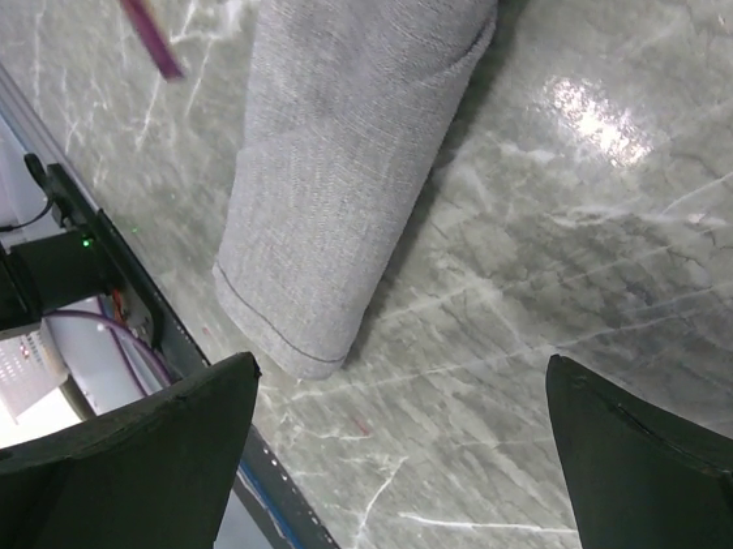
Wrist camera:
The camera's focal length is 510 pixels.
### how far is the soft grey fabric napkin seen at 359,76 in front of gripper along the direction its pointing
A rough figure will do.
3 inches more.

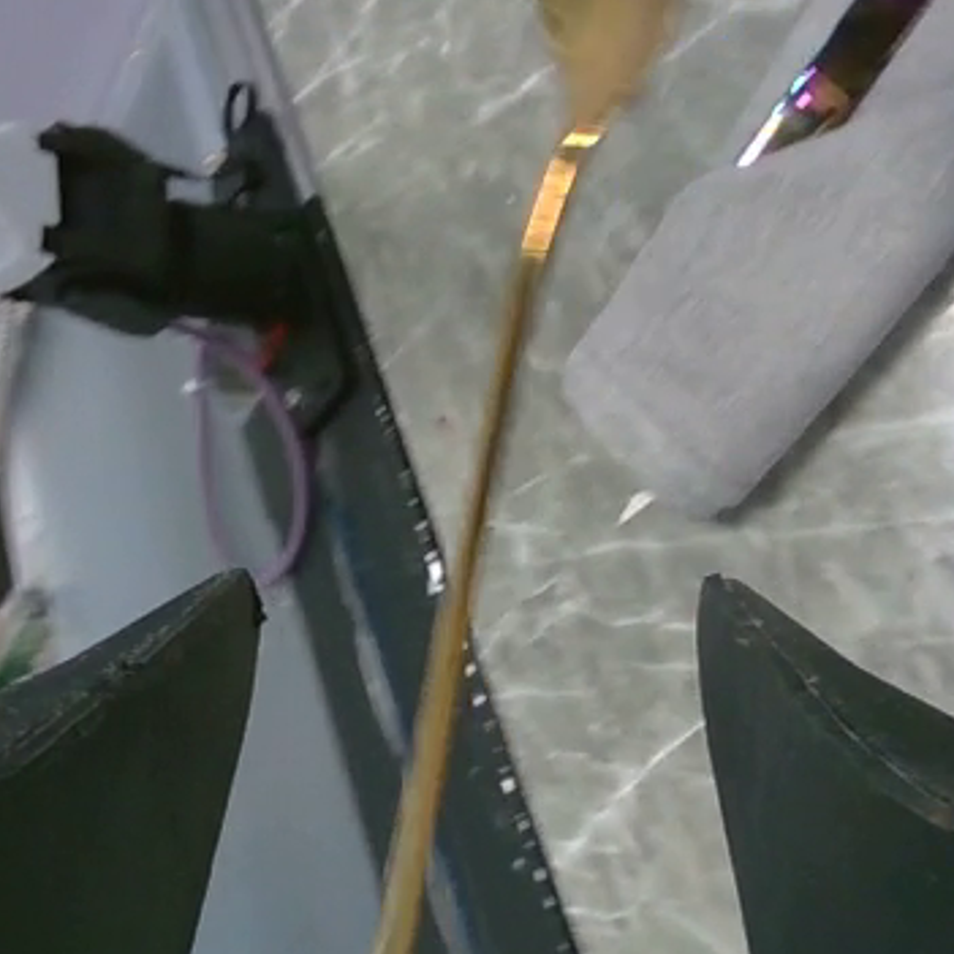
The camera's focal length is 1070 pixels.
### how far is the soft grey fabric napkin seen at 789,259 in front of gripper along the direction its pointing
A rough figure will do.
7 inches more.

